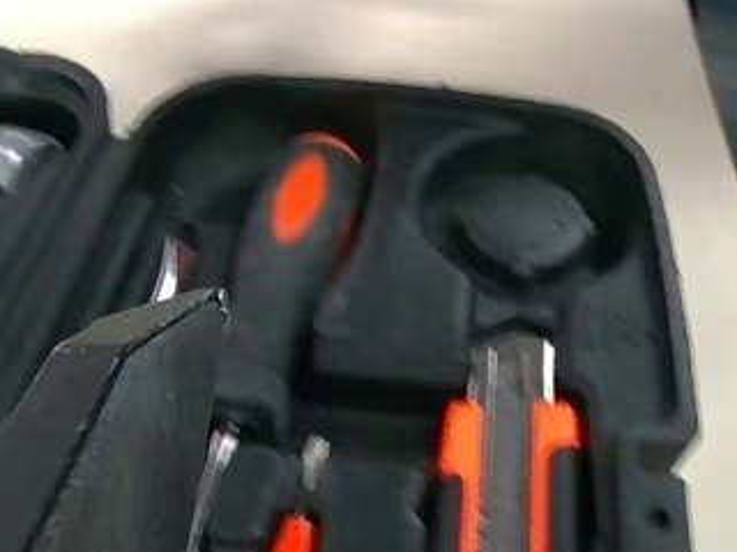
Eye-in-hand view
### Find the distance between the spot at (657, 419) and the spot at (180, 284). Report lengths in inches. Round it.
5 inches.

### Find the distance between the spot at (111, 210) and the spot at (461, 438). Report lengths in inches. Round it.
4 inches.

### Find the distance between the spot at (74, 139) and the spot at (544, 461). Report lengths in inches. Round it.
6 inches.

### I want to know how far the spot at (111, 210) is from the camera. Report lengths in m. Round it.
0.23 meters.

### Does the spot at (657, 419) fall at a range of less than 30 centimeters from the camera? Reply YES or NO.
YES.

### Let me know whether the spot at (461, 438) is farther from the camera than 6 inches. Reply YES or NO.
YES.

